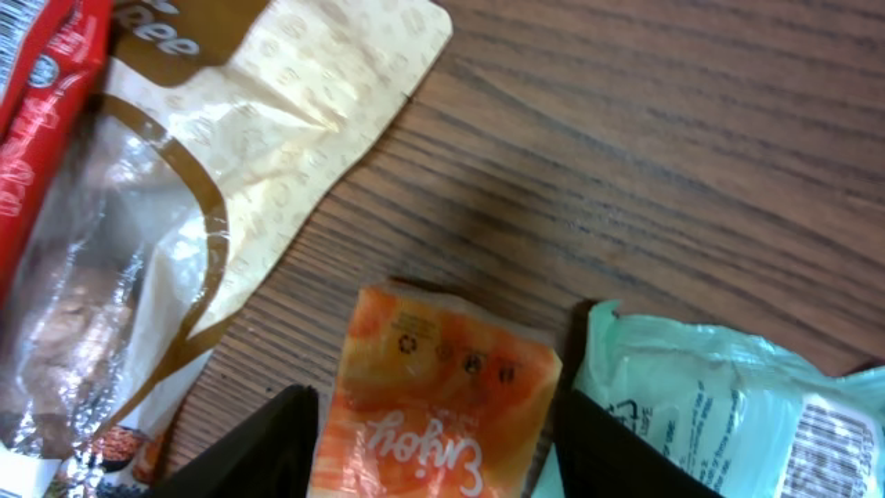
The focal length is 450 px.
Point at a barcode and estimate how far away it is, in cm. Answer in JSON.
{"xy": [834, 451], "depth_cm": 10.0}
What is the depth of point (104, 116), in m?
0.111
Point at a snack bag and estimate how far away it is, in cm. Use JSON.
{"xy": [447, 382], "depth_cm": 10.6}
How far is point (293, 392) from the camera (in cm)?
8.8
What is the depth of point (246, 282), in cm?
13.4
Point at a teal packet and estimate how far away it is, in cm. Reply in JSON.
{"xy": [769, 428], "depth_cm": 10.2}
